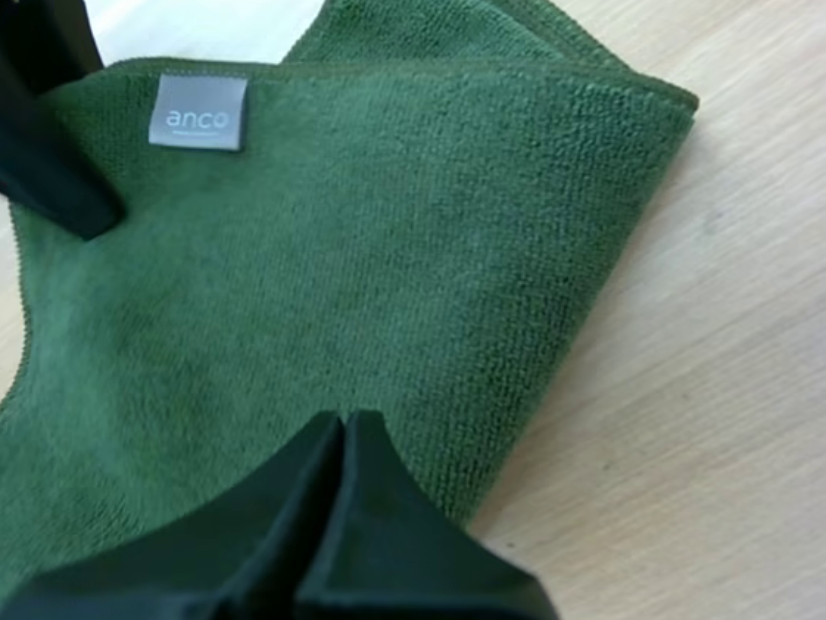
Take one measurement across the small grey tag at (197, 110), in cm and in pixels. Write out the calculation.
Real span ≈ 2.5 cm
Edge pixels: (194, 148), (200, 76)
Apparent span = √((200 - 194)² + (148 - 76)²) = 72 px
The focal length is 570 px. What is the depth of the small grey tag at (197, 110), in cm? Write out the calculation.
Depth = focal length · real span / apparent span = 570 · 2.5 / 72 = 19.8 cm
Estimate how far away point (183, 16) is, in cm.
27.2
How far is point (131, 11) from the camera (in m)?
0.286
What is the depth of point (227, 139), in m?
0.193
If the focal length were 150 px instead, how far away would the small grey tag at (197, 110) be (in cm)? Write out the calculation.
Depth = focal length · real span / apparent span = 150 · 2.5 / 72 = 5.2 cm
